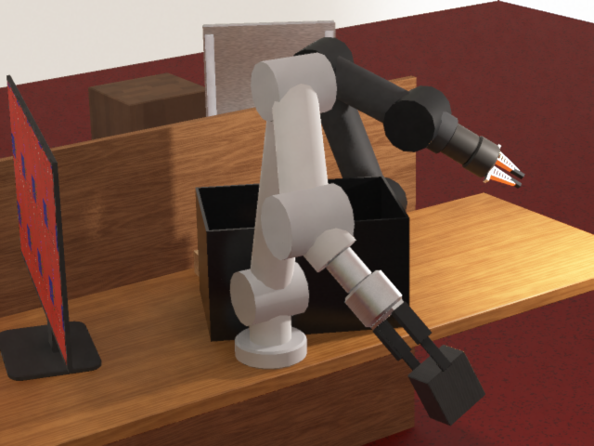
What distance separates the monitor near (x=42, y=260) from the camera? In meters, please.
2.82
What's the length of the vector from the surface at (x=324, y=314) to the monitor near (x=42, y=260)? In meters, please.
0.54
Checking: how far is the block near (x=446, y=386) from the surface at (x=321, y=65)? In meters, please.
0.59
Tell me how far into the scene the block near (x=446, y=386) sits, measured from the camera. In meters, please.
2.38
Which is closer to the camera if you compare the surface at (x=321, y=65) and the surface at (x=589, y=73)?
surface at (x=321, y=65)
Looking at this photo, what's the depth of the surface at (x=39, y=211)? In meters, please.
2.78
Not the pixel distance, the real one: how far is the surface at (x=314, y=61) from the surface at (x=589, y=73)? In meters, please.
5.27
